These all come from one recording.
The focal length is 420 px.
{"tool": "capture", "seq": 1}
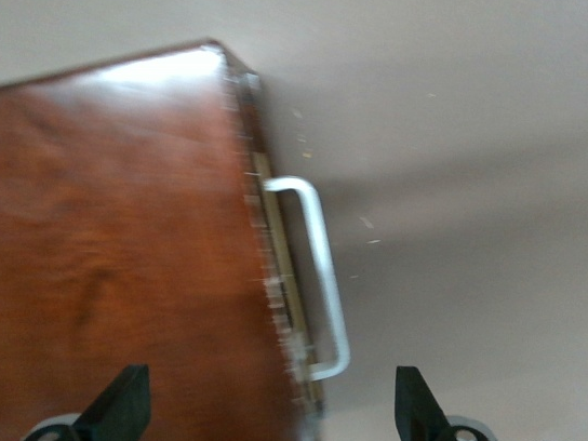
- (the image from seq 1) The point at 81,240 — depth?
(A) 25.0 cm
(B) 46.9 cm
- A
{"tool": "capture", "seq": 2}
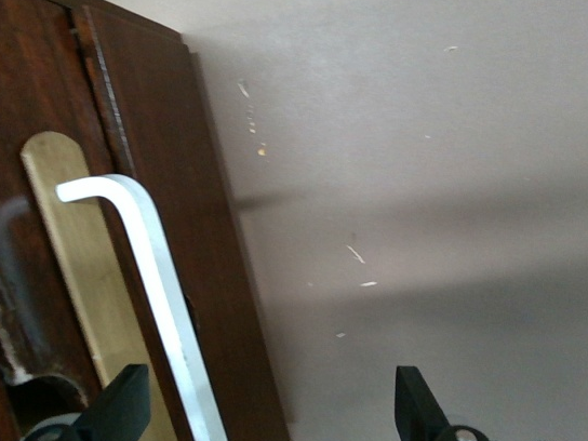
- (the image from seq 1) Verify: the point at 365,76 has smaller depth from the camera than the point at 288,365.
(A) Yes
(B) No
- B
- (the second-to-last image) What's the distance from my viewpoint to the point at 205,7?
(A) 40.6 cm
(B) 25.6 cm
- A
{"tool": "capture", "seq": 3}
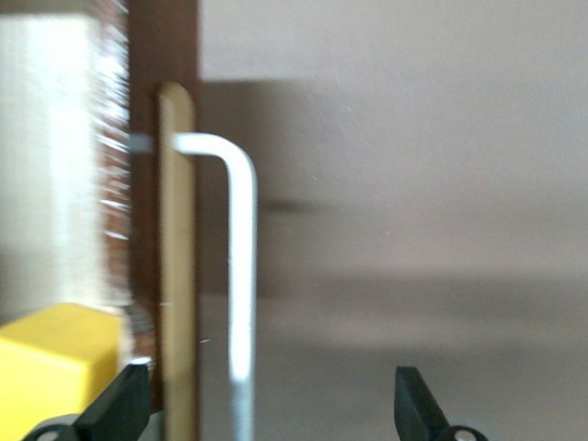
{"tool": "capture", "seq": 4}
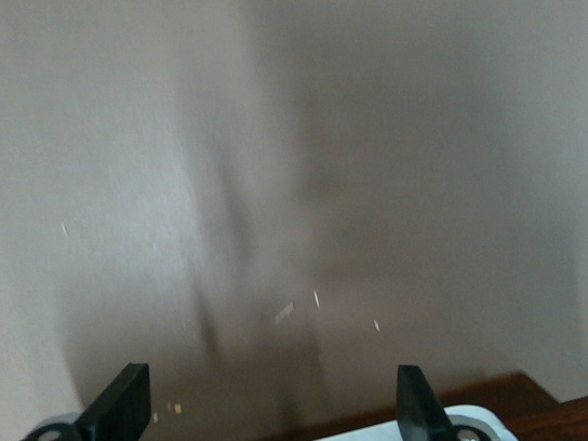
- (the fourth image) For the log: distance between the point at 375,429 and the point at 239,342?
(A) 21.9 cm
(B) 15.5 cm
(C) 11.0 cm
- C
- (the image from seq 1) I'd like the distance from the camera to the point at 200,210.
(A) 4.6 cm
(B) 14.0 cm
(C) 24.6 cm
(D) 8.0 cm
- C
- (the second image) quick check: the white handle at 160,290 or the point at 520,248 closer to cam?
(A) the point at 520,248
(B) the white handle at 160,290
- B
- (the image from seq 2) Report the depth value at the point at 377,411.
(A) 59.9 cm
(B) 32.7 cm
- B
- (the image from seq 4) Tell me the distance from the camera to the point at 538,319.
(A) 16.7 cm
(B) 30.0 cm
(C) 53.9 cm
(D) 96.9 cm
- B
